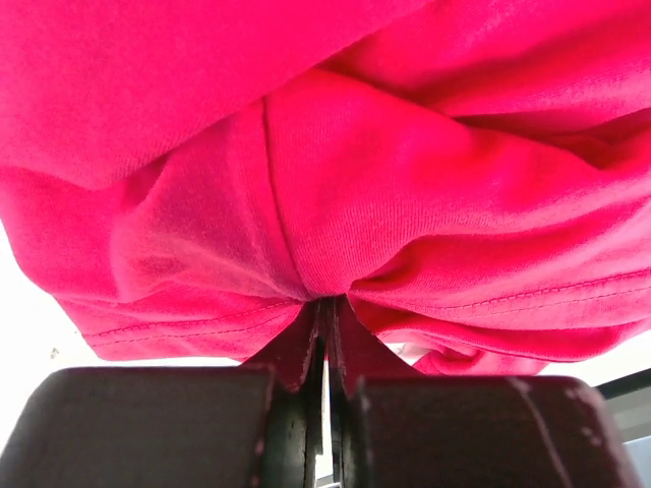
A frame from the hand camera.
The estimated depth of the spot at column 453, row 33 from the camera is 7.3cm.
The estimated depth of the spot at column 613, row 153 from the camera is 9.1cm.
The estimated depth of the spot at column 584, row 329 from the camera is 14.4cm.
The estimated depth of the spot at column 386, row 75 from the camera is 8.1cm.
